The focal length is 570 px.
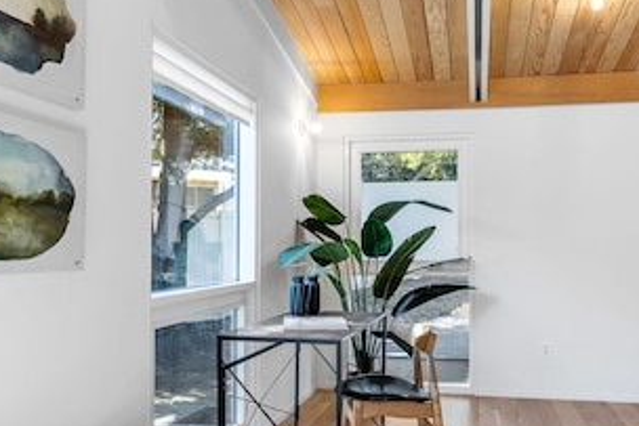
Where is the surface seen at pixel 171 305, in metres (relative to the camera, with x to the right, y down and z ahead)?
(-0.64, 0.41, 2.57)

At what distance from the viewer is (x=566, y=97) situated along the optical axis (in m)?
4.18

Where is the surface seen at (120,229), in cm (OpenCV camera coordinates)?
(-71, 7, 215)

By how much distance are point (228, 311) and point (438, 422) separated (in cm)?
134

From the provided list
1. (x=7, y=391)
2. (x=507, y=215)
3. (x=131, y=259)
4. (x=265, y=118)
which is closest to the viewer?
(x=7, y=391)

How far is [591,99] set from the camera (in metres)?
4.13

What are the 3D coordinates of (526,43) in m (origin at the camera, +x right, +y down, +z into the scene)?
(1.45, -1.18, 3.85)

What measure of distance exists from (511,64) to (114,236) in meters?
3.20

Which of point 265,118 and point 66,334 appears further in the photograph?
point 265,118

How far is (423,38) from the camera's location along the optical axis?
3.90 m

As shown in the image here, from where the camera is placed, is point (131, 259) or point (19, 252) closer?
point (19, 252)

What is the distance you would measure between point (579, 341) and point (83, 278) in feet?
11.7

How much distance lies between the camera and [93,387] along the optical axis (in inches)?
78.6

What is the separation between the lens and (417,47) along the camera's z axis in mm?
4008

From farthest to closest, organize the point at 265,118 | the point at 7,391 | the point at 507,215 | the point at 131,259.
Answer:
the point at 507,215
the point at 265,118
the point at 131,259
the point at 7,391

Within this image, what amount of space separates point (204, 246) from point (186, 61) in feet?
3.09

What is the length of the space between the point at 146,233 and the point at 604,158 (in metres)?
3.40

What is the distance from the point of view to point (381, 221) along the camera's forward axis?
12.3ft

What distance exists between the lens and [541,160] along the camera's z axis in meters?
4.24

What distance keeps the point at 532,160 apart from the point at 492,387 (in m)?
1.79

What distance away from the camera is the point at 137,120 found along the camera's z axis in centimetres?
226

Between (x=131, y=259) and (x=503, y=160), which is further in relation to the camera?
(x=503, y=160)

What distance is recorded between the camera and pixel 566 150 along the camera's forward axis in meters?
4.19
